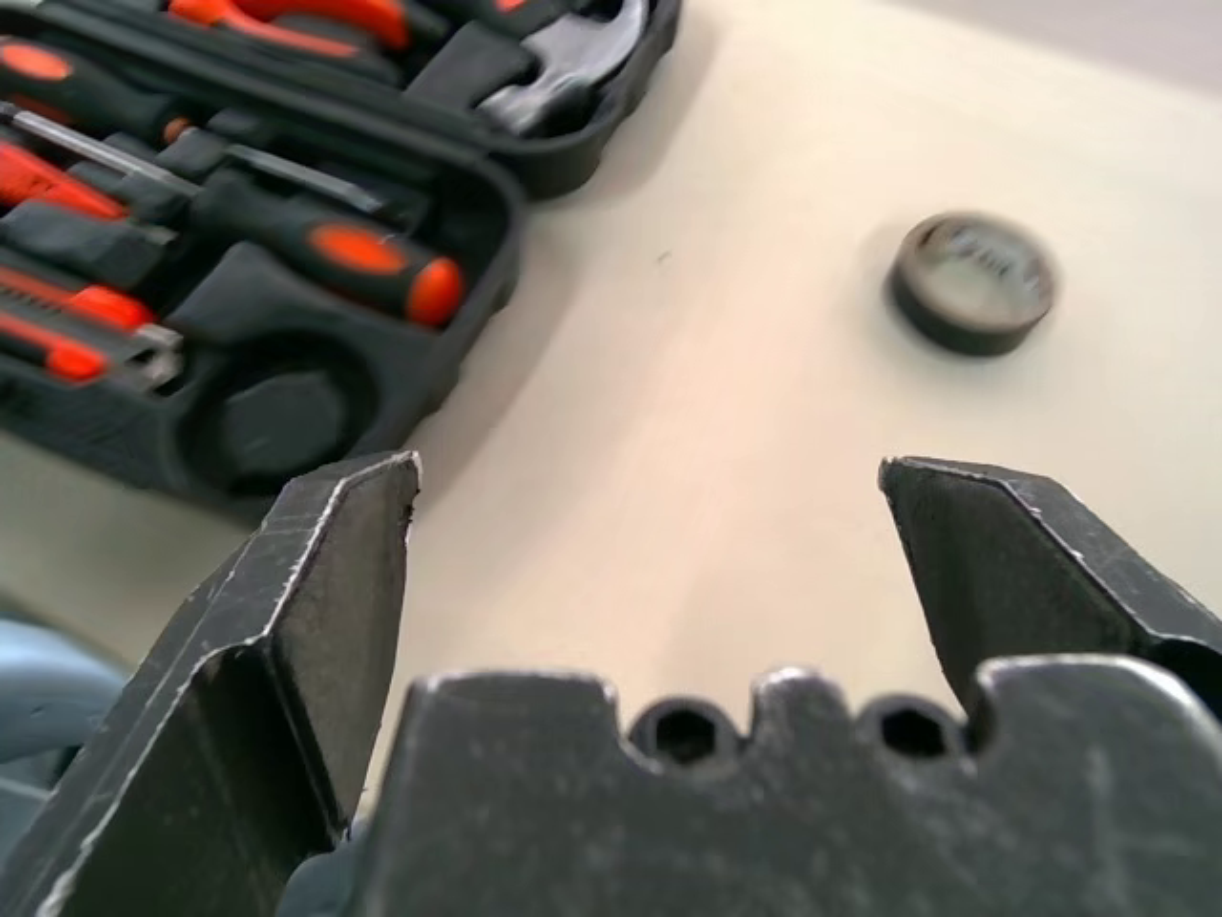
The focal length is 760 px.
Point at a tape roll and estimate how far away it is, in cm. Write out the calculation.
Position in the image: (974, 283)
Opposite edges: (913, 227), (1029, 333)
Size in the image = √((1029 − 913)² + (333 − 227)²) = 157 px
True size ≈ 5.3 cm
Distance = focal length × true size / size in the image = 760 × 5.3 / 157 = 25.7 cm
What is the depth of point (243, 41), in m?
0.283
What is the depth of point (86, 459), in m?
0.200
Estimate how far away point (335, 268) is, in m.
0.235
